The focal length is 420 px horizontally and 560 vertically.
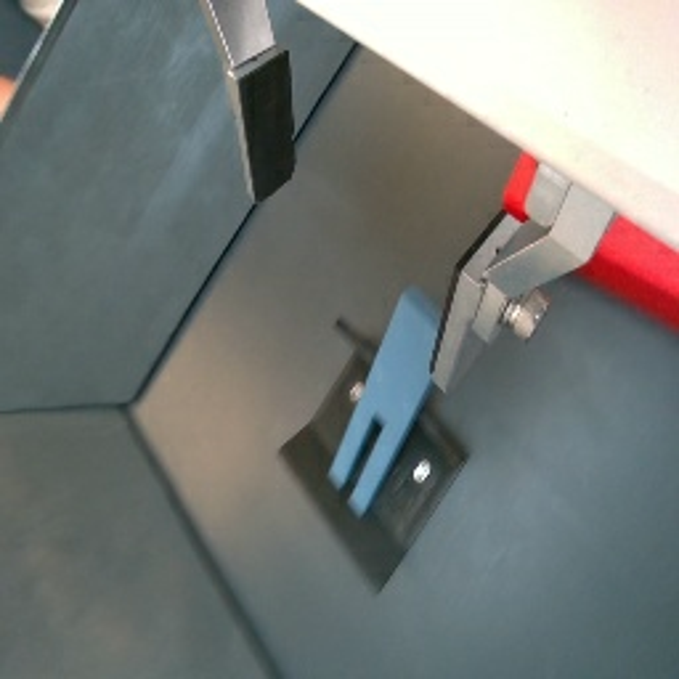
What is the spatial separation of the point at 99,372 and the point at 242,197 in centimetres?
21.2

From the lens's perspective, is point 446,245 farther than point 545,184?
Yes

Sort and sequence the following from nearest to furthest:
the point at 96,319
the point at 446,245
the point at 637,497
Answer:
the point at 637,497 → the point at 446,245 → the point at 96,319

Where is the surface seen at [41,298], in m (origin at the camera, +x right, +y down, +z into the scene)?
(-0.295, -0.031, 0.416)

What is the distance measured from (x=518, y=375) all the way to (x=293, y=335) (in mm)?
205

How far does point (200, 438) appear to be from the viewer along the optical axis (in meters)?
0.430

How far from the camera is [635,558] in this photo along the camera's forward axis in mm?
293

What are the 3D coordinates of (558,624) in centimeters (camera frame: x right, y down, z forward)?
(16.8, 15.9, 30.4)

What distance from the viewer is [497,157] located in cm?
36.3

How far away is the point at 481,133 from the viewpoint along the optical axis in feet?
1.217

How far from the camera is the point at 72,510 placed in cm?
39.8

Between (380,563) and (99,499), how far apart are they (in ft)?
0.926

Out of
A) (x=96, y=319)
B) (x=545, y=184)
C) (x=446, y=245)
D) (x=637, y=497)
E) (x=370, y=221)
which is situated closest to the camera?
(x=545, y=184)

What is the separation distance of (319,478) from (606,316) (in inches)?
9.78

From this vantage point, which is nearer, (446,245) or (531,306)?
(531,306)

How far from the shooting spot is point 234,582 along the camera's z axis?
39.6 cm

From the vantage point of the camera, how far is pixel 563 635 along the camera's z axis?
0.991ft

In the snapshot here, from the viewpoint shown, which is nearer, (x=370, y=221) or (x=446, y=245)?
(x=446, y=245)

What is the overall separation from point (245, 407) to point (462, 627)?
0.243 metres

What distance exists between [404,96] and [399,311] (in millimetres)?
209

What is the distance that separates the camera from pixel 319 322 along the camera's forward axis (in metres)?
0.400

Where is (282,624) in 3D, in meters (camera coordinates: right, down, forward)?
(-0.045, 0.195, 0.375)

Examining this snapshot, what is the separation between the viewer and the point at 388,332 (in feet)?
0.925
